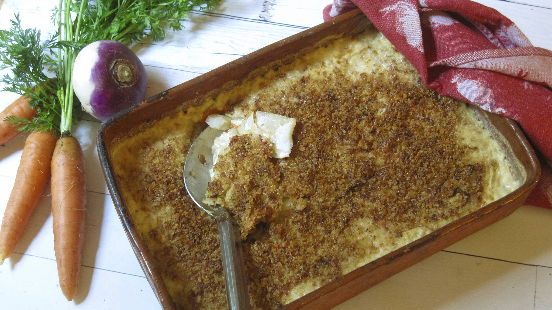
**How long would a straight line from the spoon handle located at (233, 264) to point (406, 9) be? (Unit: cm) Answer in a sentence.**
The spoon handle located at (233, 264) and point (406, 9) sit about 25.9 cm from each other.

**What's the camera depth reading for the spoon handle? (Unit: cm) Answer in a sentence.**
In this image, the depth of the spoon handle is roughly 32.8 cm.

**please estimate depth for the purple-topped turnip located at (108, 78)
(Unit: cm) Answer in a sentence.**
The scene depth at the purple-topped turnip located at (108, 78) is 39.3 cm.

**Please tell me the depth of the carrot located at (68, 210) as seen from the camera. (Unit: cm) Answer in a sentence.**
The carrot located at (68, 210) lies at roughly 39.2 cm from the camera.

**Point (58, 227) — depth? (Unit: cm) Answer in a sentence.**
Measured from the camera, point (58, 227) is 39.0 cm away.

